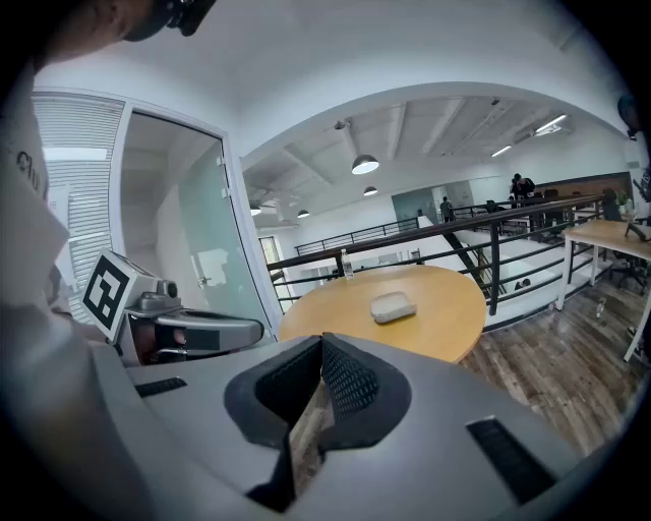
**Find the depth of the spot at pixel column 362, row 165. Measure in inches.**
About 95.5 in.

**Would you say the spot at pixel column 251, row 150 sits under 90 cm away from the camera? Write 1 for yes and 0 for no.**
0

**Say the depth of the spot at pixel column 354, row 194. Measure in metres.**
About 6.133 m.

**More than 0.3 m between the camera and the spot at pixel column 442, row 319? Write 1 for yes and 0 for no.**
1

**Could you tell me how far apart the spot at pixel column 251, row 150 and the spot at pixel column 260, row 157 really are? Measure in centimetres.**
About 15.3 cm.

